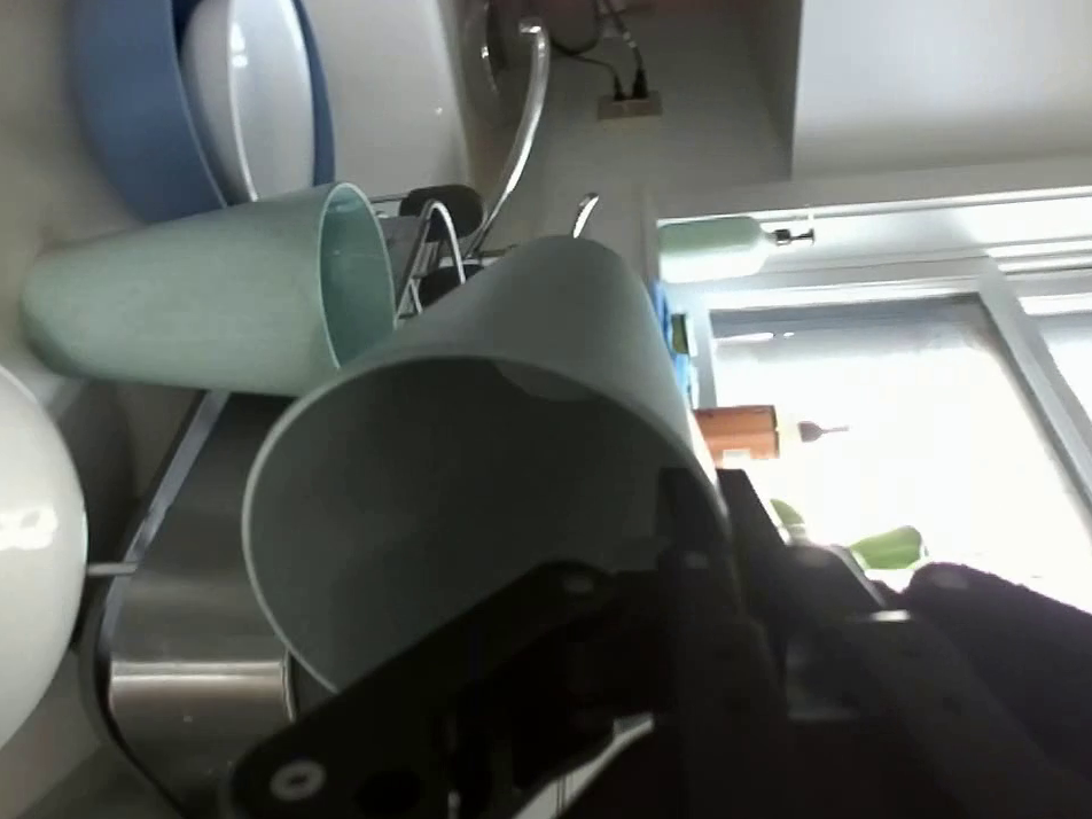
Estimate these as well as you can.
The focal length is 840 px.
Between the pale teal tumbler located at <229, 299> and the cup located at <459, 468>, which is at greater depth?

pale teal tumbler

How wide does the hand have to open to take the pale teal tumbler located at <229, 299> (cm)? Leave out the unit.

6.8

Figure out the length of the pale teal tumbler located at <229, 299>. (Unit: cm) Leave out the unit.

14.5

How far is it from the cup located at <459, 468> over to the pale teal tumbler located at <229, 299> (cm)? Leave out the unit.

14.8

